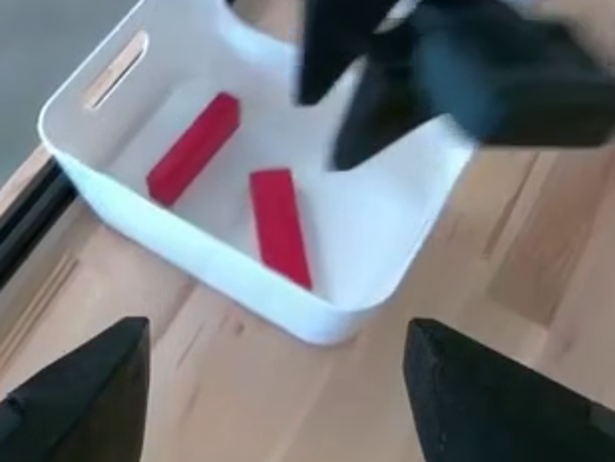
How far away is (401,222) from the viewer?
385 millimetres

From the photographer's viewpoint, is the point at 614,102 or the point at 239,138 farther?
the point at 239,138

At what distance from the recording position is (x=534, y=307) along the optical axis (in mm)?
368

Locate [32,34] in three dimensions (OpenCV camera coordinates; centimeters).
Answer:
(-70.3, -50.3, 157.9)

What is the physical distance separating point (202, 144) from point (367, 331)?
0.472 ft

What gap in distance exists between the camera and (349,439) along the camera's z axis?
328 millimetres

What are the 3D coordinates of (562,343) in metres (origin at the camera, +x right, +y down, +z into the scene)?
(0.134, 0.060, 0.359)

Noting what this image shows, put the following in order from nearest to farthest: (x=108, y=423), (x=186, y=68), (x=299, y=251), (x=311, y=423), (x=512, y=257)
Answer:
(x=108, y=423) < (x=311, y=423) < (x=299, y=251) < (x=512, y=257) < (x=186, y=68)

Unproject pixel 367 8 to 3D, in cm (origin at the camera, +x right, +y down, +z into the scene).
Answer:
(2.2, -8.6, 25.4)

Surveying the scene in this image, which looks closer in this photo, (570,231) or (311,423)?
(311,423)

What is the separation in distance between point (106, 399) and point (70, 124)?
0.291 meters

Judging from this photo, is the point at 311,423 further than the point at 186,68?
No

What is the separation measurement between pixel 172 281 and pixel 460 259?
164mm

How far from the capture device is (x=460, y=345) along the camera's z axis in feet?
0.315

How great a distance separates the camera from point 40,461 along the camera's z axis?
5.8cm

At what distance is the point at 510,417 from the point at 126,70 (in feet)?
1.089

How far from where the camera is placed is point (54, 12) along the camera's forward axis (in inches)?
63.54

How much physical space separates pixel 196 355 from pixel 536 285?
0.192 meters

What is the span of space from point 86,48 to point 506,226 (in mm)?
1418

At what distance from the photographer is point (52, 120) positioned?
0.317m

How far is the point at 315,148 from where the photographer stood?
0.404 m

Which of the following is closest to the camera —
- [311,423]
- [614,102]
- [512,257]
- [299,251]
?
[614,102]

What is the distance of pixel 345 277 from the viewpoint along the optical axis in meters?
0.366
